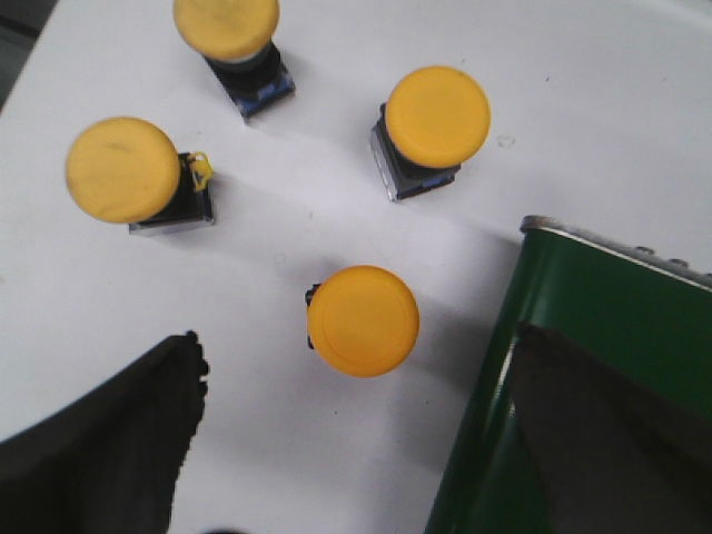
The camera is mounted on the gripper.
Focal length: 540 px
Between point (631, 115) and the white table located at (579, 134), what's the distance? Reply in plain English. Straight-line distance, point (631, 115) to the white table located at (579, 134): 3.0cm.
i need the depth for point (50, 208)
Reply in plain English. The z-distance from the camera to point (50, 208) is 25.8cm.
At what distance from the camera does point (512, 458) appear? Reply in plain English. The camera sees point (512, 458) at a depth of 19.1cm.
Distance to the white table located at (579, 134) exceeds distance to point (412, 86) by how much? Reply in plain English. In this image, the white table located at (579, 134) is behind point (412, 86) by roughly 8.0cm.
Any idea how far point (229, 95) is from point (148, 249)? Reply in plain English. The estimated distance from point (148, 249) to point (229, 95) is 8.2cm.
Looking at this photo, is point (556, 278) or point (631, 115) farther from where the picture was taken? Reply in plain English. For point (556, 278) versus point (631, 115), the deeper object is point (631, 115).
